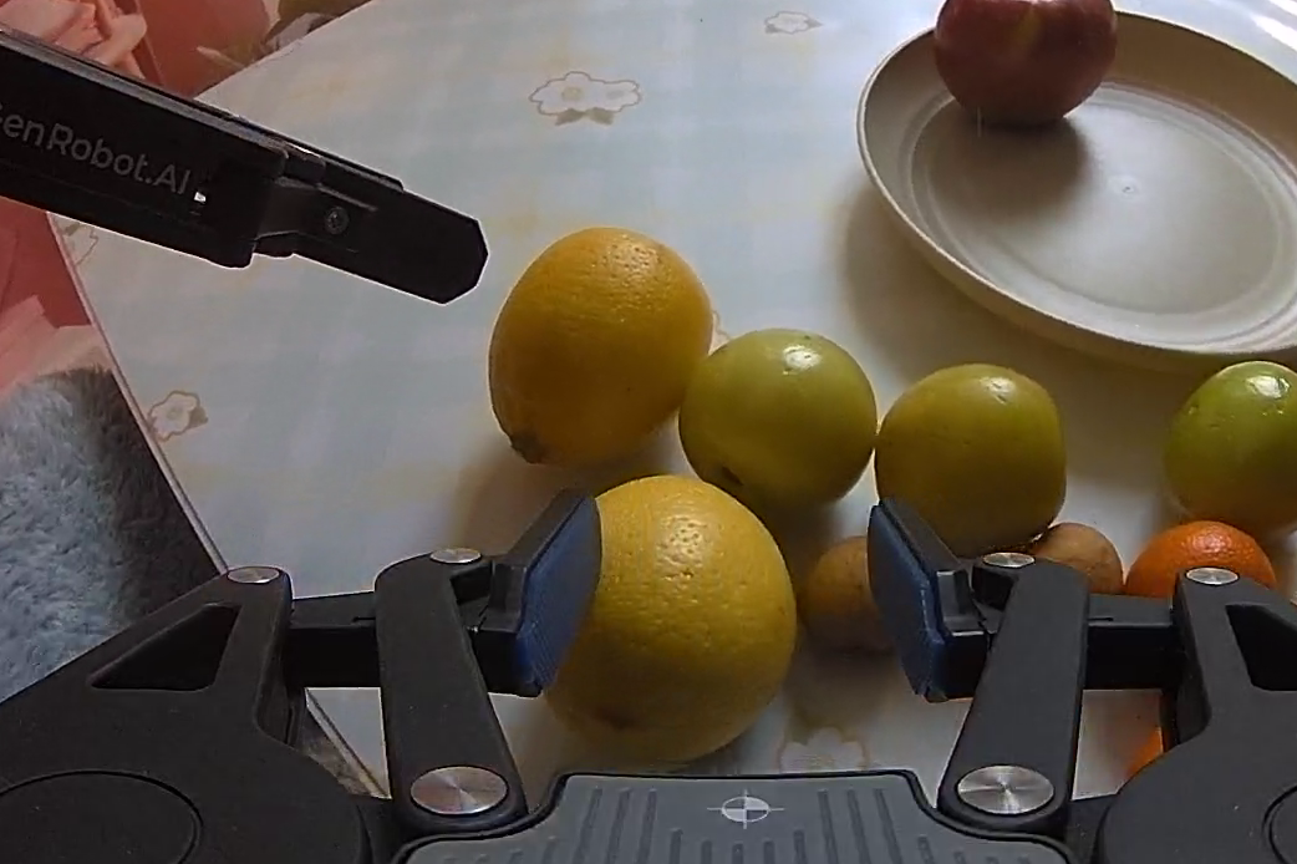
The vertical direction in the picture that takes the lemon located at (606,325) to the dark red apple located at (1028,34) is up.
With respect to the lemon, the dark red apple is positioned to the right in the frame.
direction to move the green fruit located at (779,410) to reach the dark red apple, left or right: right
For the green fruit located at (779,410) versus the dark red apple in the camera frame, the vertical direction is down.
